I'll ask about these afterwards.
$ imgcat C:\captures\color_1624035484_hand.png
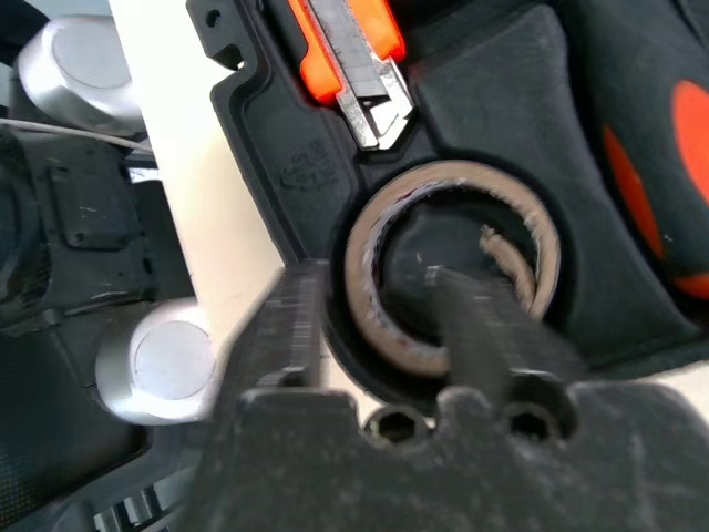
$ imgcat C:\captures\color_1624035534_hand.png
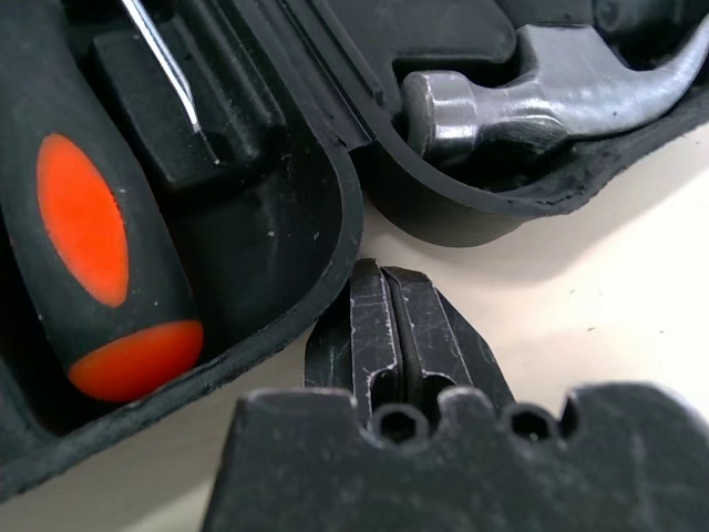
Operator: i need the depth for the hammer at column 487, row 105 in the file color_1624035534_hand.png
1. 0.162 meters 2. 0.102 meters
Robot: 2
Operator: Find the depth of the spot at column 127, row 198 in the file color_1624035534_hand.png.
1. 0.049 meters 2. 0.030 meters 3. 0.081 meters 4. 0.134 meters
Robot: 3
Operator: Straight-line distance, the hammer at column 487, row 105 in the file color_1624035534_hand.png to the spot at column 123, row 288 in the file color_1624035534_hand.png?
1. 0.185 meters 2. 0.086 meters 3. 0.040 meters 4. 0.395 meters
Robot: 2
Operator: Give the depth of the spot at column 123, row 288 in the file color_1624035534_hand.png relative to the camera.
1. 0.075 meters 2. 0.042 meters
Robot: 1
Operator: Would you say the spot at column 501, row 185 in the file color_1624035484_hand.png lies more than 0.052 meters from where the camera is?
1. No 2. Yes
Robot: 2
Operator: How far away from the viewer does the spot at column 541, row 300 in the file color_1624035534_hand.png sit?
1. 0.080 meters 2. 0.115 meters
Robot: 2
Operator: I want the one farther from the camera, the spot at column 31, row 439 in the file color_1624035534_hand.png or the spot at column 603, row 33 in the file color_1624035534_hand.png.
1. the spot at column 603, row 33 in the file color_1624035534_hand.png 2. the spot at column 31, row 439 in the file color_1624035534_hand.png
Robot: 1
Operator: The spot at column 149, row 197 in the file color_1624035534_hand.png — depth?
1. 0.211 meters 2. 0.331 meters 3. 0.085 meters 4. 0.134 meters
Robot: 3
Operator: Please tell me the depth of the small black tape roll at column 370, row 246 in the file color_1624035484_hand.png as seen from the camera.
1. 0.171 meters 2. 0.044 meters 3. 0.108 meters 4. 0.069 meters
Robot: 3
